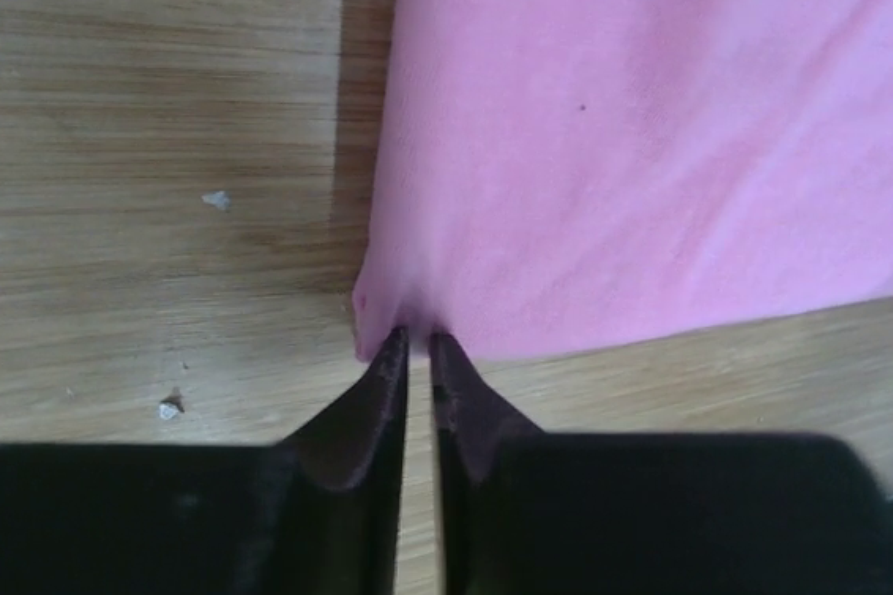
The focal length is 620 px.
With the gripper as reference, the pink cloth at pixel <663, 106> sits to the right.
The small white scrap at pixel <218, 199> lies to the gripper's left.
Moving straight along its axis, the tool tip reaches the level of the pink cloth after 0.035m.
